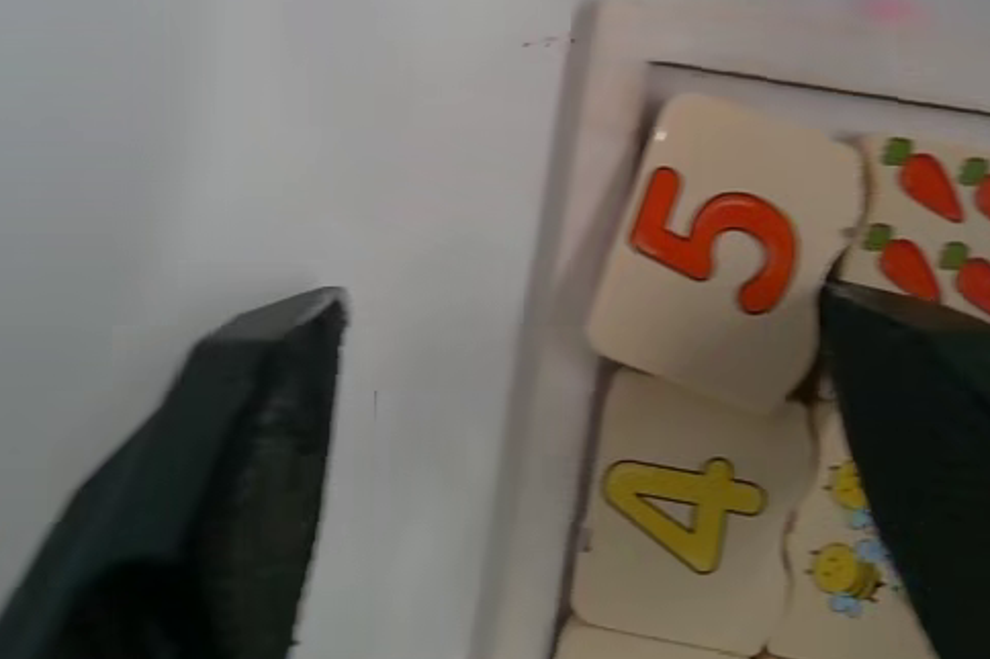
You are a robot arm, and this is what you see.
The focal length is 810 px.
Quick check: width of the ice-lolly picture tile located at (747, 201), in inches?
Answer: From the image, the width of the ice-lolly picture tile located at (747, 201) is estimated at 1.1 in.
